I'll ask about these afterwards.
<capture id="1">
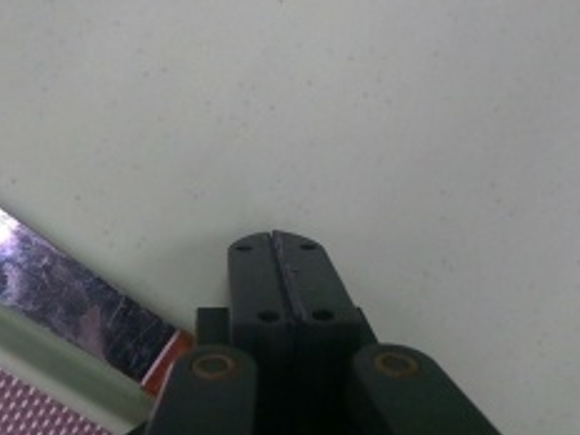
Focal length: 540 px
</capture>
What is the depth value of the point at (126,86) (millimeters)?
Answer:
About 110 millimeters.
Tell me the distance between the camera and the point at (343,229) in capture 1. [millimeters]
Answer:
About 121 millimeters.
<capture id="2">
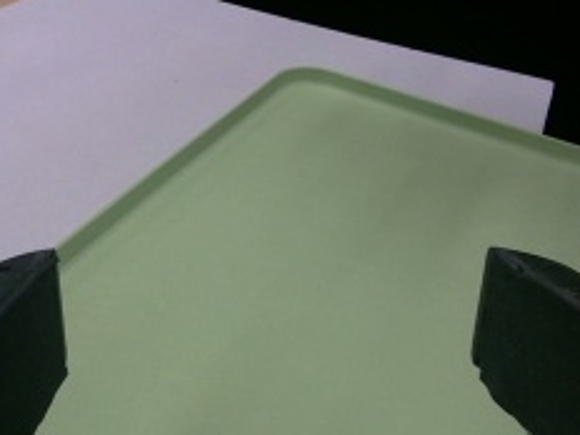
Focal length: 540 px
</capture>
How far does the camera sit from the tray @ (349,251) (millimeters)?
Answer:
About 315 millimeters.
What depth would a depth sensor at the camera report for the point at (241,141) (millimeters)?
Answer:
About 390 millimeters.
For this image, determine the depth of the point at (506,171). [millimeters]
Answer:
About 409 millimeters.
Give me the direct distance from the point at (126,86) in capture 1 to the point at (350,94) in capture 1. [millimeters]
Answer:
About 49 millimeters.
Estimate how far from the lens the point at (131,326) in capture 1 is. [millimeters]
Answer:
About 109 millimeters.
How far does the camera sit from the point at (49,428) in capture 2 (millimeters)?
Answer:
About 199 millimeters.
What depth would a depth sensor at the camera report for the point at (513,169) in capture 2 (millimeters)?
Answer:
About 413 millimeters.
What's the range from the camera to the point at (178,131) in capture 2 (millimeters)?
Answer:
About 390 millimeters.
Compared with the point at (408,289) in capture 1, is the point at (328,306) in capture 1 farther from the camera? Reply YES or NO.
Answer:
NO.
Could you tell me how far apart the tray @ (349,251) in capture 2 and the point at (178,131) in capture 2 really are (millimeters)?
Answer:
About 160 millimeters.
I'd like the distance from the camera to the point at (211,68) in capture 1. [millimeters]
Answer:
About 114 millimeters.
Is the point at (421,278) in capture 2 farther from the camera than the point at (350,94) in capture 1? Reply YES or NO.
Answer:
YES.
